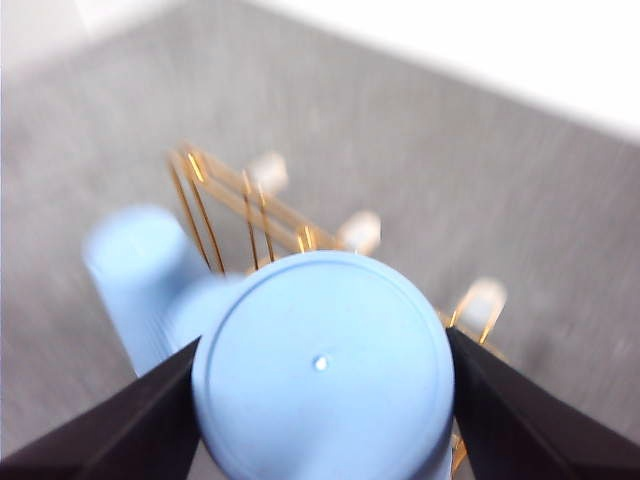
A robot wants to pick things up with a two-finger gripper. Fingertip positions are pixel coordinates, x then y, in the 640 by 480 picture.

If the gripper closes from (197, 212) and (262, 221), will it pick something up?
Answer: No

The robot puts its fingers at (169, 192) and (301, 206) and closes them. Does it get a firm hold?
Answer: Yes

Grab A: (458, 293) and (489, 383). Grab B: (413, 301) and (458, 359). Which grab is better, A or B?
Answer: A

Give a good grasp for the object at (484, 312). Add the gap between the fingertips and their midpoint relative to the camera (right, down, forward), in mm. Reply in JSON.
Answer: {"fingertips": [[435, 315], [505, 351]], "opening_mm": 39, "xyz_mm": [76, 51, 243]}

